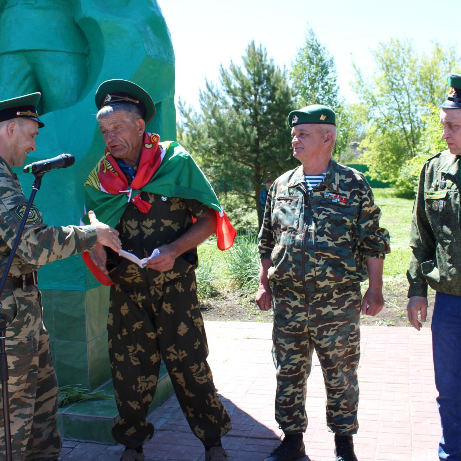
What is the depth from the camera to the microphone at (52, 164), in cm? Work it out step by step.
Opposite edges: (24, 172), (74, 157)
Physical size across the line of sight: about 24.2 cm
Size in the image = sqrt((74 - 24)^2 + (172 - 157)^2) = 52 px
Focal length: about 510 px
Depth = focal length * physical size / size in the image = 510 * 24.2 / 52 = 237.3 cm
